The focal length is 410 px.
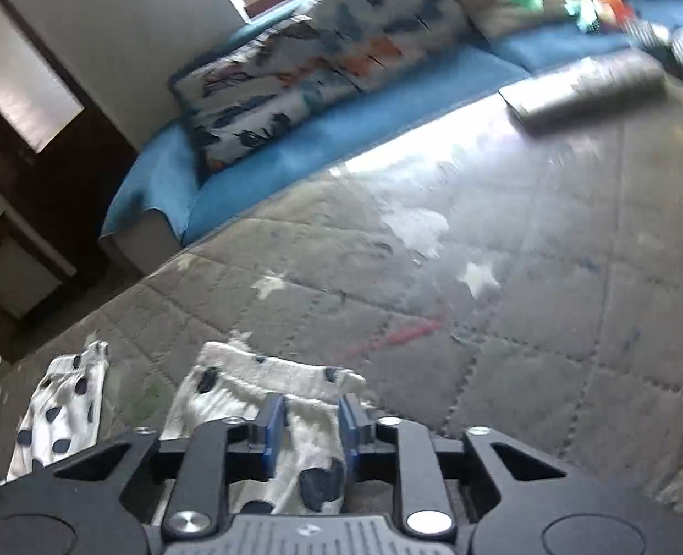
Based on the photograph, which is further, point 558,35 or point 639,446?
point 558,35

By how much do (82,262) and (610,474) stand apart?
2698 mm

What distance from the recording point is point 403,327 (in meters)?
0.22

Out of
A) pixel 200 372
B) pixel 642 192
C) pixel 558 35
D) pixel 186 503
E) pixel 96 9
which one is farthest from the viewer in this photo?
pixel 96 9

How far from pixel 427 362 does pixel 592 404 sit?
85 millimetres

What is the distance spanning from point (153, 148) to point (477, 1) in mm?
1357

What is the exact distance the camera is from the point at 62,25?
4.198ft

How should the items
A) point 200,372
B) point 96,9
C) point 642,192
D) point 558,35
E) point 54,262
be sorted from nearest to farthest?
point 642,192 < point 200,372 < point 558,35 < point 96,9 < point 54,262

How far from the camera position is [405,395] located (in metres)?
0.19

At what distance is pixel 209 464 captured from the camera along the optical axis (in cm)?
7.2

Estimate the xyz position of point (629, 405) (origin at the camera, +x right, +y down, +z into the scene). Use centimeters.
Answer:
(12.3, 5.0, 13.4)

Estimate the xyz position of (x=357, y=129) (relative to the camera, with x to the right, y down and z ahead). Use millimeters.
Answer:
(49, -424, 1119)

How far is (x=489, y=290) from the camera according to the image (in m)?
0.21

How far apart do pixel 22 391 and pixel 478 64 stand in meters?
1.41

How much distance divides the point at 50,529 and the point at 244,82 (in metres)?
1.61

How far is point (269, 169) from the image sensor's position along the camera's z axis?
3.887 feet

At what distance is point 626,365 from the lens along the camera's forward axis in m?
0.15

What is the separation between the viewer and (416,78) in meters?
1.23

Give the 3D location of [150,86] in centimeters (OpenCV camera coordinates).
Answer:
(-85.5, -89.9, 158.7)

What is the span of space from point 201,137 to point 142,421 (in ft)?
4.67

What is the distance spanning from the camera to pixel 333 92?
53.00 inches

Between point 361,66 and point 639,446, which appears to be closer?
point 639,446
